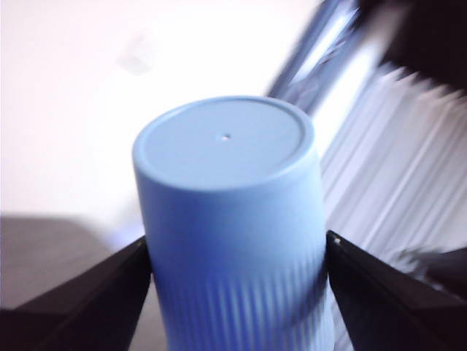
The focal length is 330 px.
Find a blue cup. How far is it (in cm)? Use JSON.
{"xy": [230, 220], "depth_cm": 8.6}
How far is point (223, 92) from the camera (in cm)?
108.0
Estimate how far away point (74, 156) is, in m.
0.80
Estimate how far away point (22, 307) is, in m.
0.08
